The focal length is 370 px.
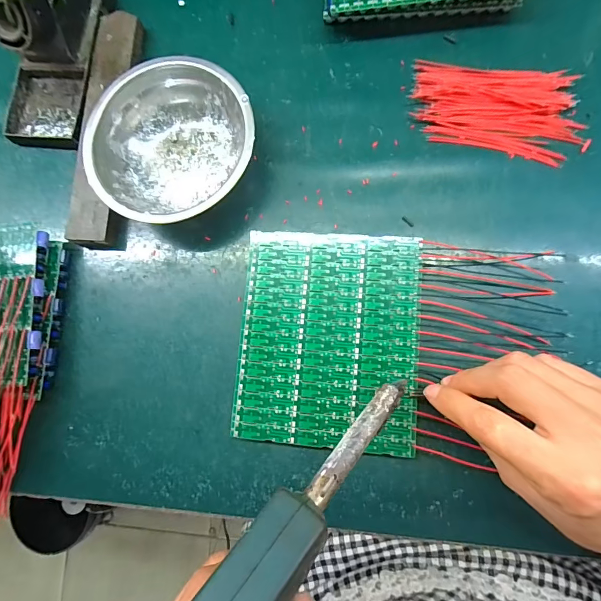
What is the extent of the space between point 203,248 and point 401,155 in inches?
6.82

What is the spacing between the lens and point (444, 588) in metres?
0.270

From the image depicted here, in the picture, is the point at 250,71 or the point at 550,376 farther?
the point at 250,71

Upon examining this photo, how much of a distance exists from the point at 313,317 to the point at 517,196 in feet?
0.577

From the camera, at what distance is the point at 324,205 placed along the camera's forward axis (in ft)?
0.946

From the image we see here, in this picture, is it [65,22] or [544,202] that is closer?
[544,202]

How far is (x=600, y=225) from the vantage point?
0.854 feet

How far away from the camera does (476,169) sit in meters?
0.278

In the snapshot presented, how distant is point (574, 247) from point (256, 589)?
0.285m

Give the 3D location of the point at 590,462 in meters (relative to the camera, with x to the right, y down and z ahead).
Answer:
(0.131, 0.073, 0.165)

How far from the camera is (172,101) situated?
30.0 cm

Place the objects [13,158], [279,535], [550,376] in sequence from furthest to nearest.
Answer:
[13,158], [550,376], [279,535]

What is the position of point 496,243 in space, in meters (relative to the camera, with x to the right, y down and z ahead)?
(0.144, -0.042, 0.269)

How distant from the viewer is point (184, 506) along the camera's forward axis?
271 mm

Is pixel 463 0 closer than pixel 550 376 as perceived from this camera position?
No

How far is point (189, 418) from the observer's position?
0.279 metres

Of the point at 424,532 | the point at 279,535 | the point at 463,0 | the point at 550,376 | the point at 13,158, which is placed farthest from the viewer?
the point at 13,158

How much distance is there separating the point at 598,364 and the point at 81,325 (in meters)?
0.383

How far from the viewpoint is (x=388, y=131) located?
0.952 feet

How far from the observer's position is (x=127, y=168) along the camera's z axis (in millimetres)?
299

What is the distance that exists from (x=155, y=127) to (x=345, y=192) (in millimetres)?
171

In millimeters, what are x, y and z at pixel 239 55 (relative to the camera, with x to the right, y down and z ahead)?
(-52, -210, 314)

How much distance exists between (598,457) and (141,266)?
0.312 meters
